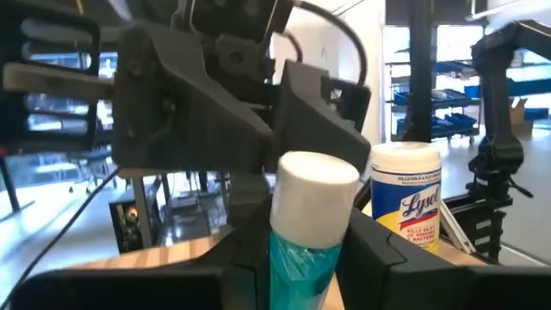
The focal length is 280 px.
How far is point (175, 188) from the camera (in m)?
3.06
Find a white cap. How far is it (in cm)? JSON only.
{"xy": [316, 186], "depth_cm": 7.4}
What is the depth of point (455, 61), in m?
4.92
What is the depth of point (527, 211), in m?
2.53
